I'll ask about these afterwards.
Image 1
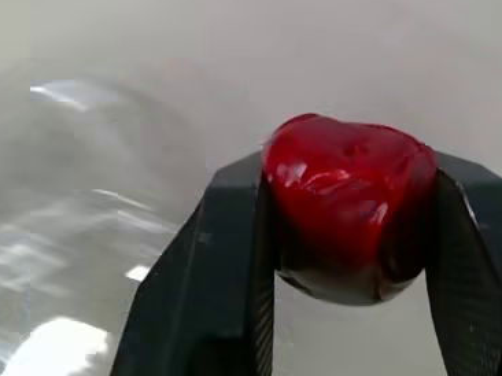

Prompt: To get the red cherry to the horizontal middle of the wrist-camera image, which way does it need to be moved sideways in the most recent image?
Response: left

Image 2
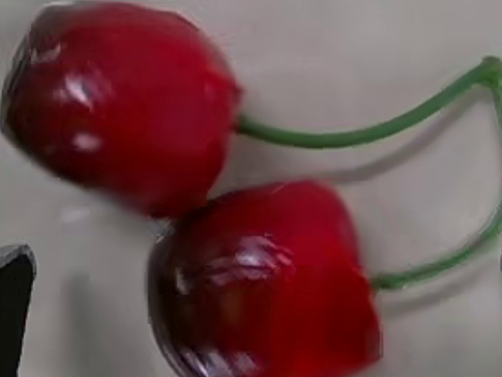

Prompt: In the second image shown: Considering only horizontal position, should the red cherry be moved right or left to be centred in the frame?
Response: right

